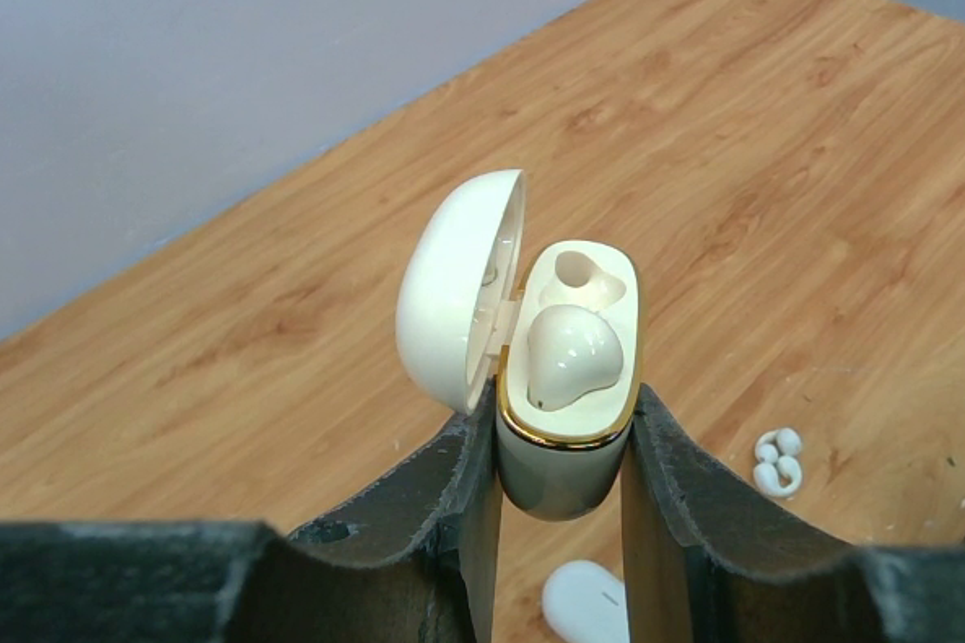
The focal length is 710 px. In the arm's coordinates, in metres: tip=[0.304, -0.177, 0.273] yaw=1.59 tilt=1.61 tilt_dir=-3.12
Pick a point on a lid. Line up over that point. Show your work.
Lid: at (461, 269)
Spot straight below the gripper: (565, 394)
Gap right in the picture ~ -0.010 m
Gap up in the picture ~ -0.013 m, after correcting for the viewing angle (in raw pixels, the point is above the landing spot)
Picture right, in the arm's axes = (cos(yaw), sin(yaw)) = (cos(1.59), sin(1.59)) = (-0.019, 1.000)
Picture up, in the arm's axes = (-sin(yaw), cos(yaw)) = (-1.000, -0.019)
Move = gap right * picture right + gap up * picture up = -0.010 * (-0.019, 1.000) + (-0.013) * (-1.000, -0.019) = (0.013, -0.010) m
New position = tip + move = (0.304, -0.177) + (0.013, -0.010) = (0.317, -0.187) m
Distance to move = sqrt(0.013**2 + (-0.010)**2) = 0.016 m
Lined up before the move (within 0.02 m)? 0.016 < 0.02, so yes
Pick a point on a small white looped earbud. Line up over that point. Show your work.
Small white looped earbud: at (572, 337)
Spot straight below the gripper: (565, 394)
Gap right in the picture ~ 0.006 m
Gap up in the picture ~ -0.018 m, after correcting for the viewing angle (in raw pixels, the point is above the landing spot)
Picture right, in the arm's axes = (cos(yaw), sin(yaw)) = (cos(1.59), sin(1.59)) = (-0.019, 1.000)
Picture up, in the arm's axes = (-sin(yaw), cos(yaw)) = (-1.000, -0.019)
Move = gap right * picture right + gap up * picture up = 0.006 * (-0.019, 1.000) + (-0.018) * (-1.000, -0.019) = (0.018, 0.006) m
New position = tip + move = (0.304, -0.177) + (0.018, 0.006) = (0.322, -0.171) m
Distance to move = sqrt(0.018**2 + 0.006**2) = 0.019 m
Lined up before the move (within 0.02 m)? 0.019 < 0.02, so yes
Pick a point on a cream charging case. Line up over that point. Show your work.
Cream charging case: at (466, 331)
Spot straight below the gripper: (565, 394)
Gap right in the picture ~ -0.008 m
Gap up in the picture ~ -0.022 m, after correcting for the viewing angle (in raw pixels, the point is above the landing spot)
Picture right, in the arm's axes = (cos(yaw), sin(yaw)) = (cos(1.59), sin(1.59)) = (-0.019, 1.000)
Picture up, in the arm's axes = (-sin(yaw), cos(yaw)) = (-1.000, -0.019)
Move = gap right * picture right + gap up * picture up = -0.008 * (-0.019, 1.000) + (-0.022) * (-1.000, -0.019) = (0.022, -0.008) m
New position = tip + move = (0.304, -0.177) + (0.022, -0.008) = (0.326, -0.185) m
Distance to move = sqrt(0.022**2 + (-0.008)**2) = 0.023 m
Lined up before the move (within 0.02 m)? 0.023 >= 0.02, so no
